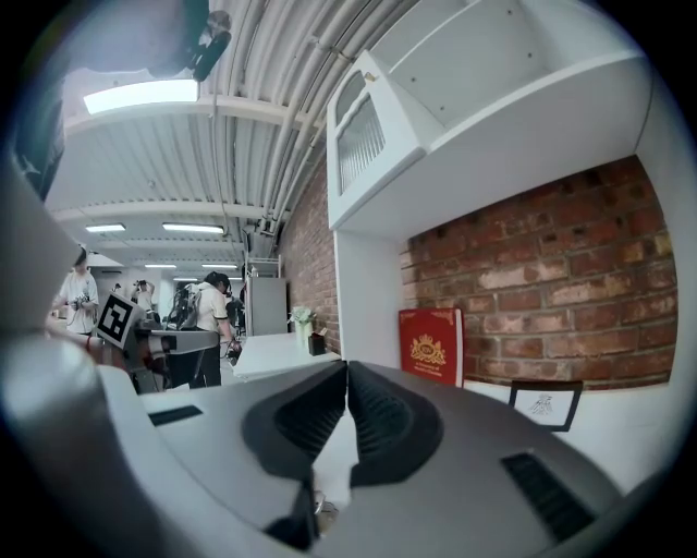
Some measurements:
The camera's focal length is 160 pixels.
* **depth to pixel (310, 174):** 173.9 cm.
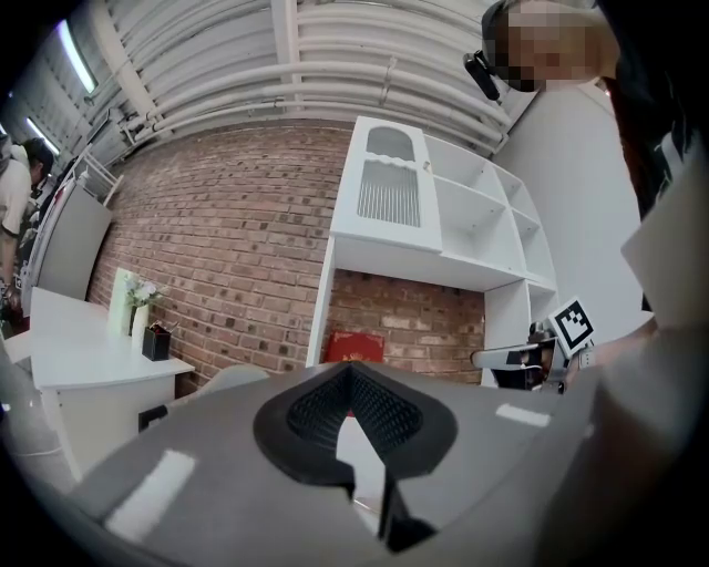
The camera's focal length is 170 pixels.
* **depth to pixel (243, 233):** 72.3 cm.
